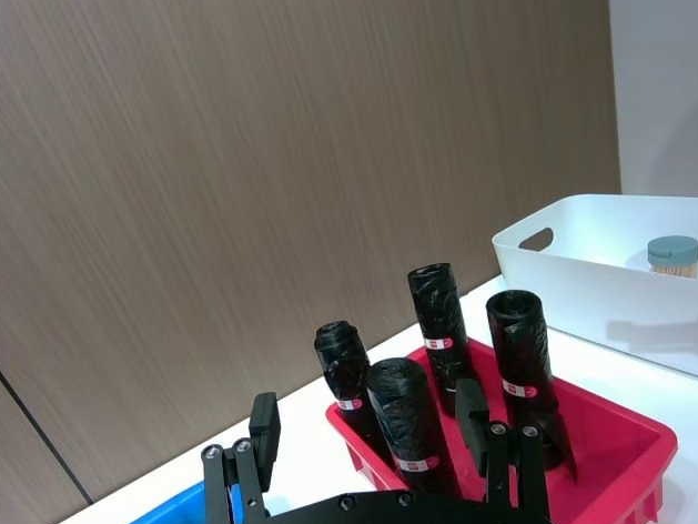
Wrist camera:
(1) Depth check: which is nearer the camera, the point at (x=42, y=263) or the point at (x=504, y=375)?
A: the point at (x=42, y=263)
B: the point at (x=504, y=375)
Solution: B: the point at (x=504, y=375)
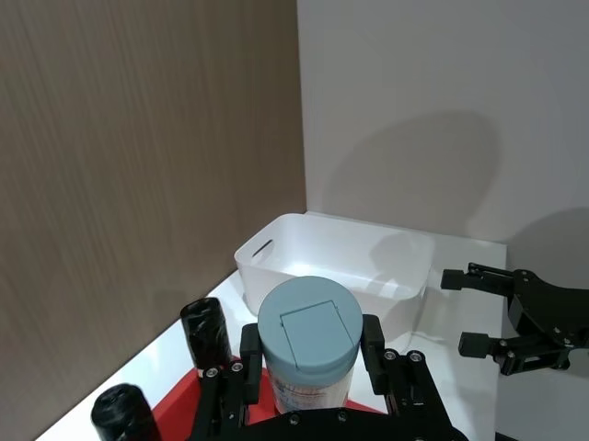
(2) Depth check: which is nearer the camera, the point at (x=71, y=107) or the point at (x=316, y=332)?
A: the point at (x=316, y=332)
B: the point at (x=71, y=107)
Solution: A: the point at (x=316, y=332)
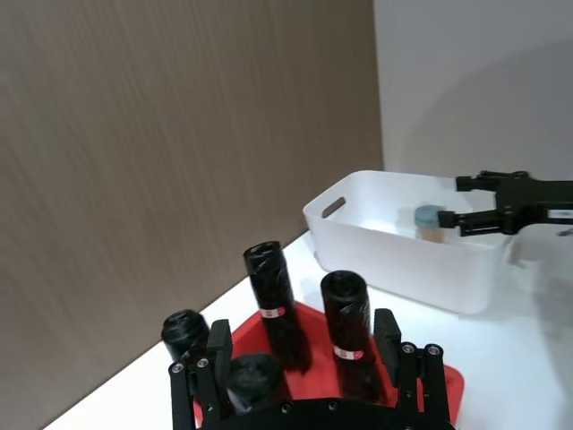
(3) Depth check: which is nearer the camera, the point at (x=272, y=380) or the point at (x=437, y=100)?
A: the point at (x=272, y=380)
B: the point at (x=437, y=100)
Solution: A: the point at (x=272, y=380)
